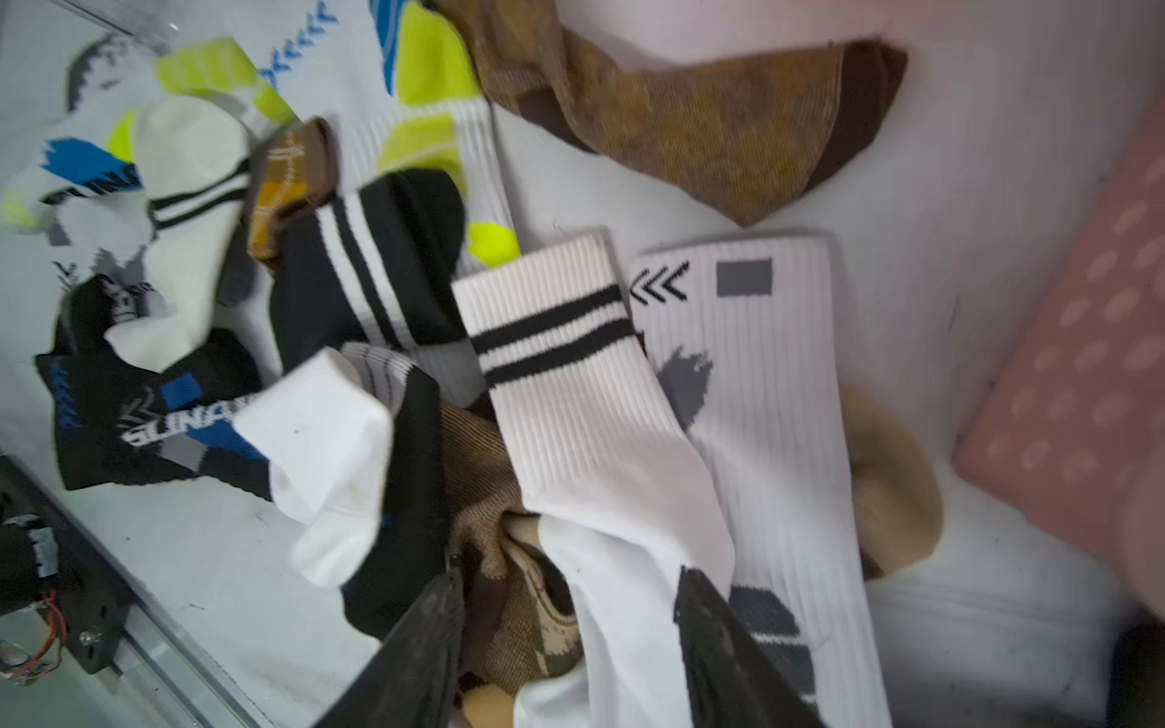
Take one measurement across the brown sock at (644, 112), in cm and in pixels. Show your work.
True span ≈ 16.1 cm
Endpoints: (485, 92), (871, 141)
Span in pixels = sqrt((871 - 485)^2 + (141 - 92)^2) = 389 px
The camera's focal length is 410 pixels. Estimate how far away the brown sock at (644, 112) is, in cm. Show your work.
Depth = focal length * true span / span in pixels = 410 * 16.1 / 389 = 17.0 cm
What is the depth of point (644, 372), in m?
0.176
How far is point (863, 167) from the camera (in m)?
0.167
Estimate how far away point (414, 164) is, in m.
0.204
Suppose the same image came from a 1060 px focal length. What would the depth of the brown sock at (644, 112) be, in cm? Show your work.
Depth = focal length * true span / span in pixels = 1060 * 16.1 / 389 = 43.9 cm
